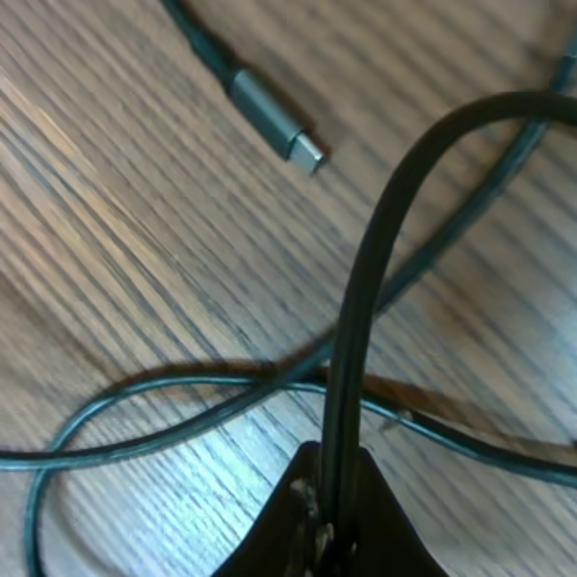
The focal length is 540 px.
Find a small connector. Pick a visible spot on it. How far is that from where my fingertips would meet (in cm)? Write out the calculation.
Where the fingertips would meet: at (336, 471), depth: about 9.5 cm
Small connector: at (258, 102), depth: about 12.9 cm
Ahead = object depth - fingertip depth = 12.9 - 9.5 = 3.4 cm
Right of the fingertips: about -1.9 cm
Down from the fingertips: about -7.8 cm
Distance = sqrt(ahead^2 + right^2 + down^2) = sqrt(3.4^2 + (-1.9)^2 + (-7.8)^2) = 8.7 cm
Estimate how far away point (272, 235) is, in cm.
13.7
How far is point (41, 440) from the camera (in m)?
0.165
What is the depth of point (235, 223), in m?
0.139
